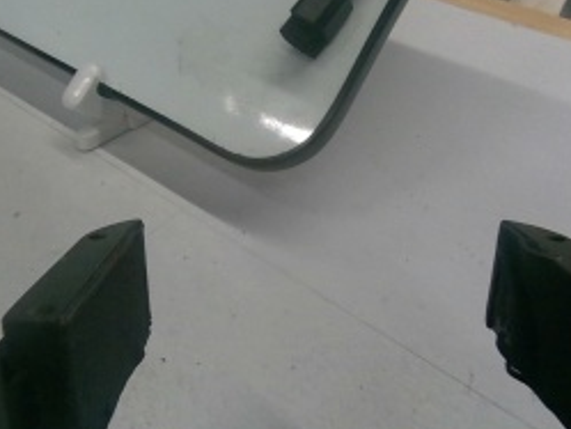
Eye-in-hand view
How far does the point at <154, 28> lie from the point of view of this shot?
22.1 centimeters
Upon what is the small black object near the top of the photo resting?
On the glossy panel with rounded corner
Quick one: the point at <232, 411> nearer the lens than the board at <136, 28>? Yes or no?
yes
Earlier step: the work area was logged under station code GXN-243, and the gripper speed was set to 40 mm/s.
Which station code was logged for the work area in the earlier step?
GXN-243
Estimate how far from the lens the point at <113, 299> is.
8.1 centimeters
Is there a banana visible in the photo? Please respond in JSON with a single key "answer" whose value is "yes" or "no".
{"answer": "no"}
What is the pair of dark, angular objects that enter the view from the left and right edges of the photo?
They are the fingers of the gripper.
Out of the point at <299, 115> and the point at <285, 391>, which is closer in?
the point at <285, 391>
